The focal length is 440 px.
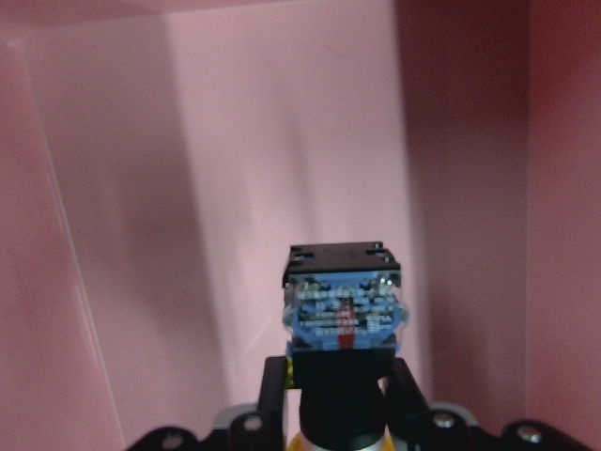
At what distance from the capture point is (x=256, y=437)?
10.7 cm

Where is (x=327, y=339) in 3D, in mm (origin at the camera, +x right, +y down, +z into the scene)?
(7, 31, 122)

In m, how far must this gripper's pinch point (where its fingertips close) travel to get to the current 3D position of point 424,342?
0.085

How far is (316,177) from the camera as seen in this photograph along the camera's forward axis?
203mm

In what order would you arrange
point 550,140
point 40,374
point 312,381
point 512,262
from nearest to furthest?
point 312,381 → point 40,374 → point 550,140 → point 512,262

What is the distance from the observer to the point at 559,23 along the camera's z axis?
18.1cm

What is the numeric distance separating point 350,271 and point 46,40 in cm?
15.5

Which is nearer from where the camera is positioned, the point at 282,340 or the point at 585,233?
the point at 585,233

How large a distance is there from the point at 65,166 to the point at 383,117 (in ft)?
0.467

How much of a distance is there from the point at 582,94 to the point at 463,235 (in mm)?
79

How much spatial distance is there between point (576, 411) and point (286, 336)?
14.0cm

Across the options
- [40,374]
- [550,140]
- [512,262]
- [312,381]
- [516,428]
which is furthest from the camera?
[512,262]

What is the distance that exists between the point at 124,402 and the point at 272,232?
11.2cm

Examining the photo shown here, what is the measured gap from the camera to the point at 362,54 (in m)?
0.194

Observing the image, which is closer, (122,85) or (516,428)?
(516,428)

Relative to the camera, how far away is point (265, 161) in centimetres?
19.9

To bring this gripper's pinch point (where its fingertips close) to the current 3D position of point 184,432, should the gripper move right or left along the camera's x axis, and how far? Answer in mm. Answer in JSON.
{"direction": "left", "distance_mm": 41}

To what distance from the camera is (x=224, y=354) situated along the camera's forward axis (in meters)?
0.216

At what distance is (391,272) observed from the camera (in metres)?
0.122

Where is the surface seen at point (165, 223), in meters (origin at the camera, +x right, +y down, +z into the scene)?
(-0.062, -0.002, 0.199)

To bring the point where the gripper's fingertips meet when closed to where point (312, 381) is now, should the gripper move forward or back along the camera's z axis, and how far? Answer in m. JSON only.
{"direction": "back", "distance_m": 0.034}

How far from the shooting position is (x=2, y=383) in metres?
0.143

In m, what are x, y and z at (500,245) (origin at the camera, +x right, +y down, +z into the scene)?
(0.100, 0.009, 0.221)

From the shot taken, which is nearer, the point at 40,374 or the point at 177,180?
the point at 40,374

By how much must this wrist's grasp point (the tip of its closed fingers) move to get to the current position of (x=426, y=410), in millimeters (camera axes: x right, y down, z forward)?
(22, -8, -42)

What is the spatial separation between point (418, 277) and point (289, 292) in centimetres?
11.4

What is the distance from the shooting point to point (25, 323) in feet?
0.529
